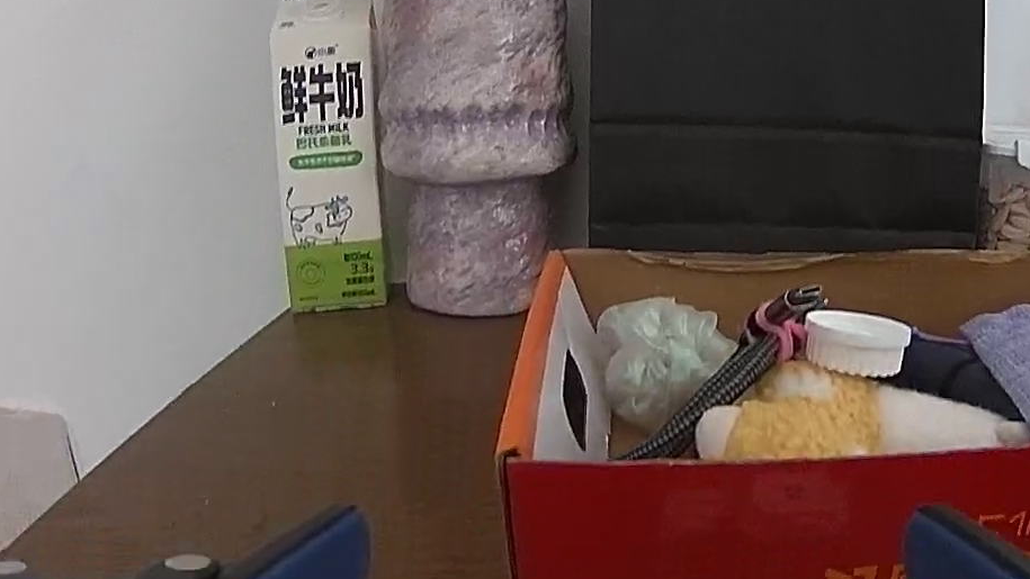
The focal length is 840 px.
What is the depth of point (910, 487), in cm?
21.6
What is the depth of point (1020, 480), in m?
0.217
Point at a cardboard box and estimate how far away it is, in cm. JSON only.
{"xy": [623, 559], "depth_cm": 22.2}
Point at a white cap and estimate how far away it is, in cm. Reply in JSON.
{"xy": [867, 345], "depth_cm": 29.9}
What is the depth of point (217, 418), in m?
0.397
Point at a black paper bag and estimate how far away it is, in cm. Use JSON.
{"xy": [786, 46], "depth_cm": 50.4}
